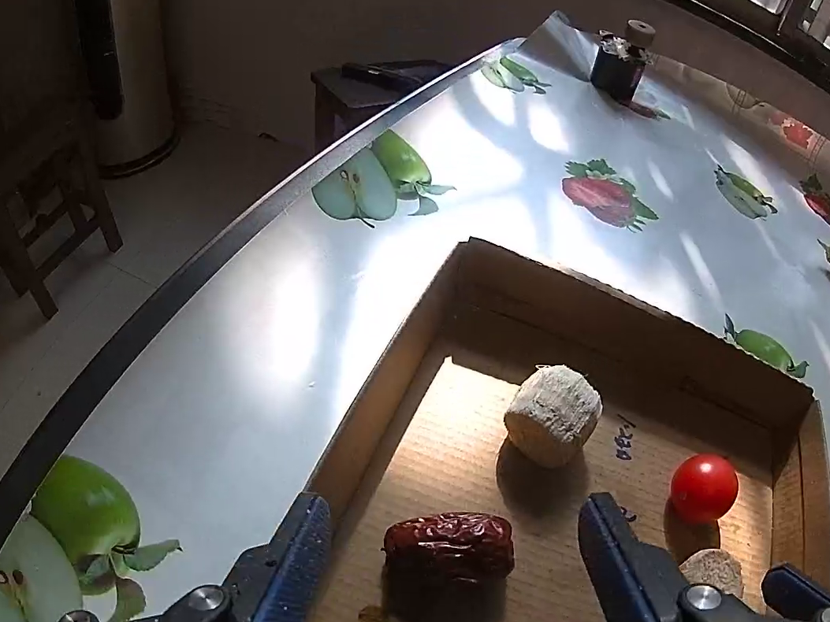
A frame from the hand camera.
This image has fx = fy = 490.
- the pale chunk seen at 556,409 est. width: 3.2 centimetres
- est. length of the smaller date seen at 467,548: 4.3 centimetres
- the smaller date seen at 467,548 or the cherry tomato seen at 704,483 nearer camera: The smaller date
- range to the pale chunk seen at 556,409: 17.7 centimetres
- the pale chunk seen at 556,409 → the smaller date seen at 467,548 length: 6.1 centimetres
